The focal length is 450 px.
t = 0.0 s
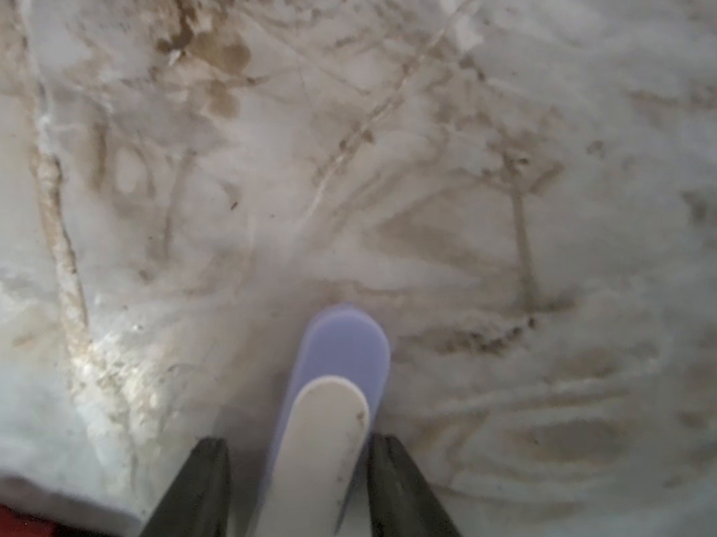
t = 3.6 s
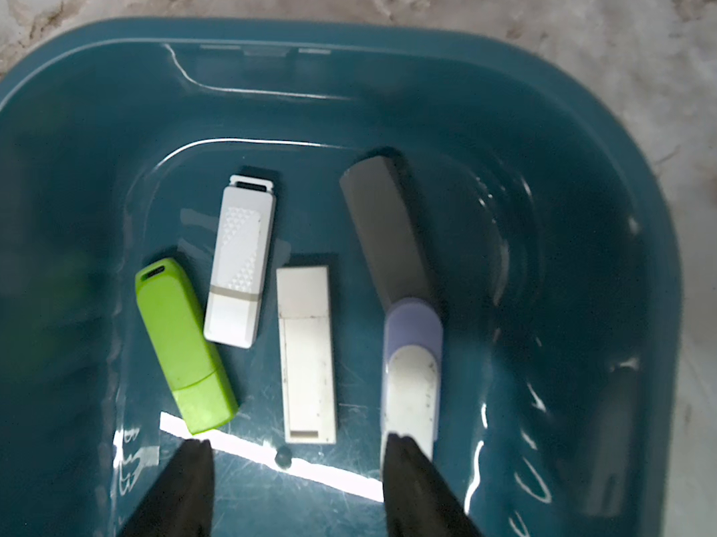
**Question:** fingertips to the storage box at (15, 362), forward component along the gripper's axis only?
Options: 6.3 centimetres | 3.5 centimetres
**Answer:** 3.5 centimetres

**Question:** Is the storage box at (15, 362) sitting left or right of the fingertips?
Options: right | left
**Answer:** left

